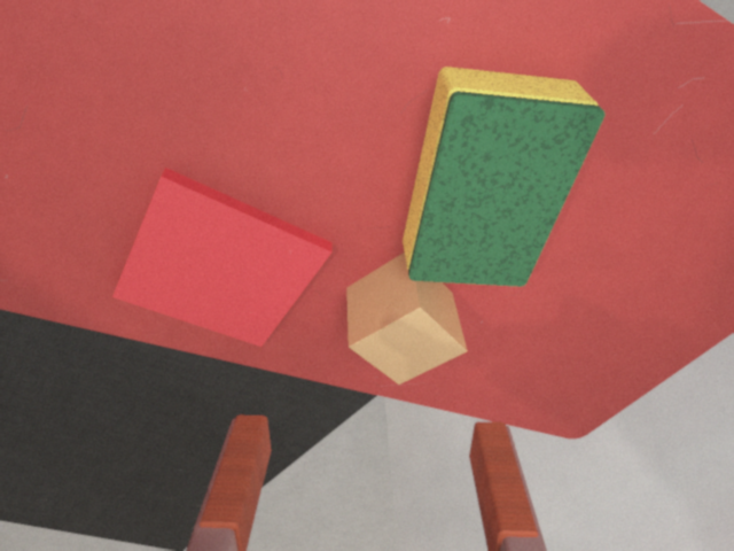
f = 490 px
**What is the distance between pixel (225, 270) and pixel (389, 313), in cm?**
9.5

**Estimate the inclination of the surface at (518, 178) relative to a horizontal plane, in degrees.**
0

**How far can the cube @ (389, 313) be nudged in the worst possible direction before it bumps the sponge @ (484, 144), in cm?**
0.4

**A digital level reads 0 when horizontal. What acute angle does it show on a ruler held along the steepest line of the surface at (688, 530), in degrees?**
90

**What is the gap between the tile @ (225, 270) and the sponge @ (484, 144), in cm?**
4.0

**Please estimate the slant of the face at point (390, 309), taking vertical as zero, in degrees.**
0

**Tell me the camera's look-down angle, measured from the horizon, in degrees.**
47

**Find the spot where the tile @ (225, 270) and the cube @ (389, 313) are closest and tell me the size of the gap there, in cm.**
2.5

